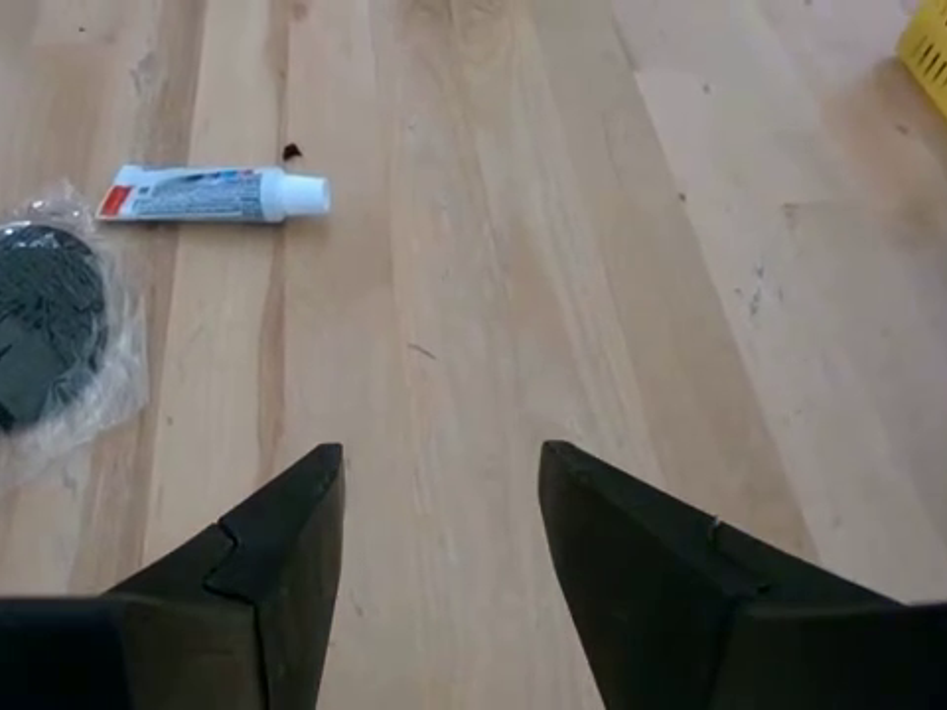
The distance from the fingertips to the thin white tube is 20.6 cm.
